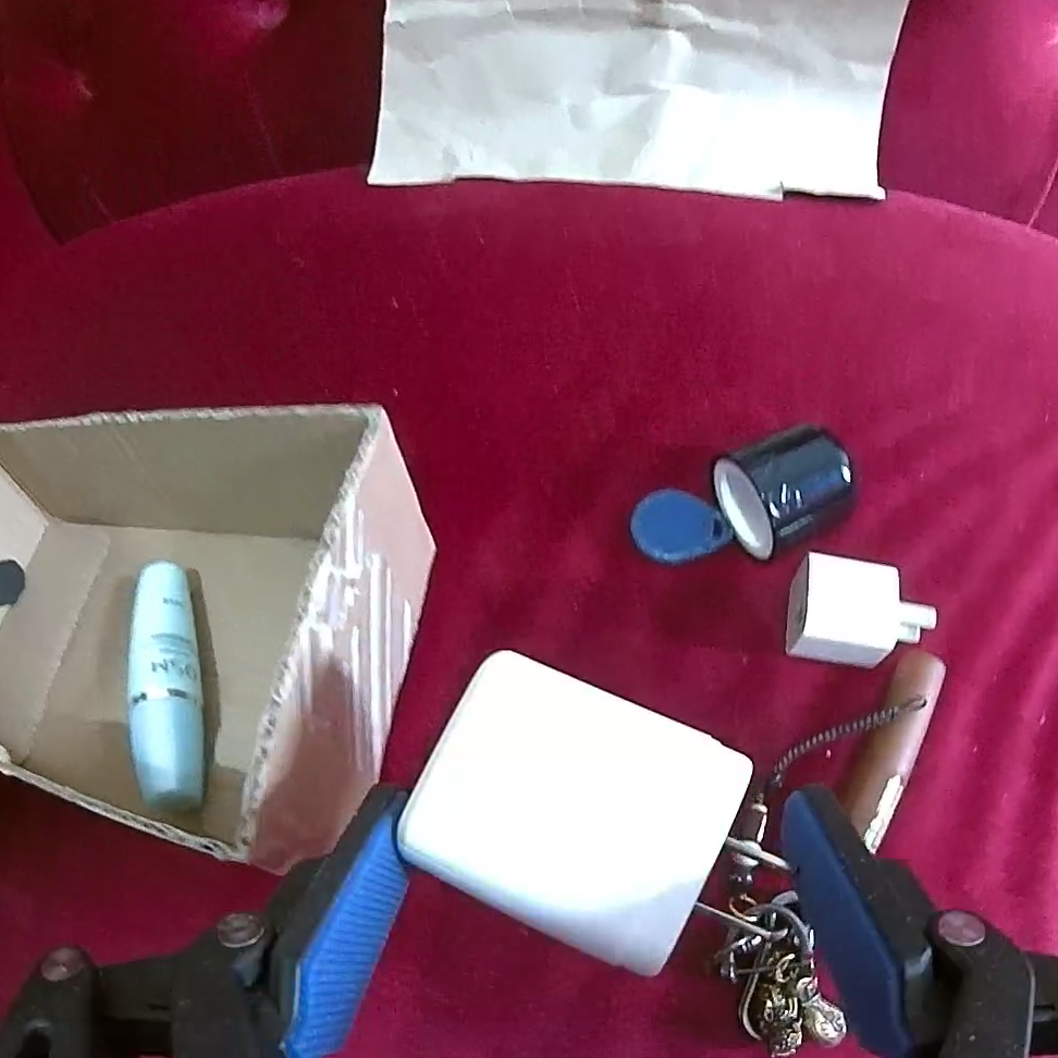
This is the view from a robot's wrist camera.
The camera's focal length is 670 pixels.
<question>Compared to the large white charger at (569, 806), does the small white charger at (847, 614) lie to the left or the right in this wrist-camera image?</question>
<answer>Right</answer>
<question>The large white charger at (569, 806) is staying where it is; to get the small white charger at (847, 614) there, must it go farther from the camera or closer to it?</question>
<answer>Closer</answer>
<question>Does the large white charger at (569, 806) measure less than 1.5 in in width? Return a boolean.</question>
<answer>False</answer>
<question>When the small white charger at (847, 614) is moved to the large white charger at (569, 806), is the motion up or down in the image?</question>
<answer>Down</answer>
